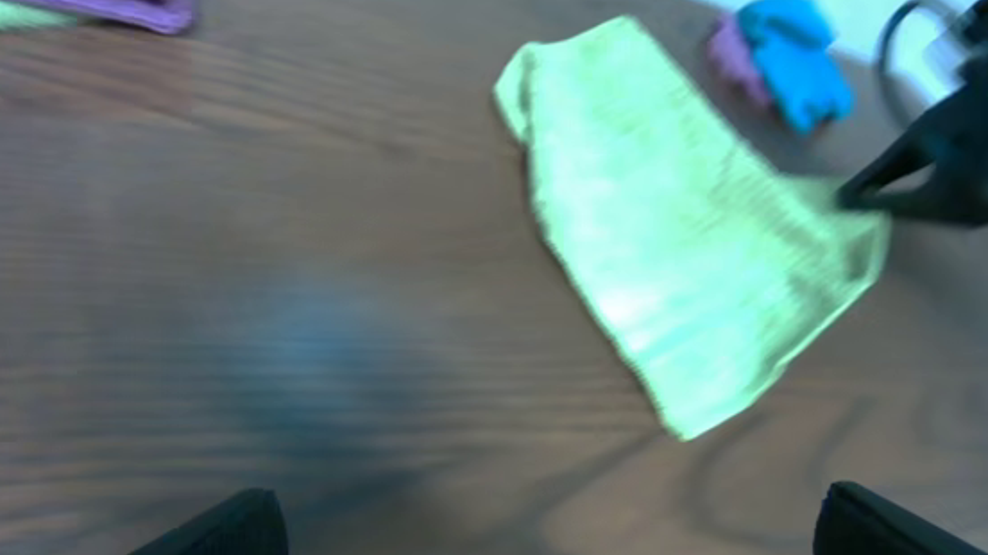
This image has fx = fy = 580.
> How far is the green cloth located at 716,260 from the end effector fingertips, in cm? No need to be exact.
34 centimetres
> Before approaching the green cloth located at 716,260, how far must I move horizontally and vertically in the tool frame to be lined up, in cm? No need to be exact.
right 12 centimetres; down 7 centimetres
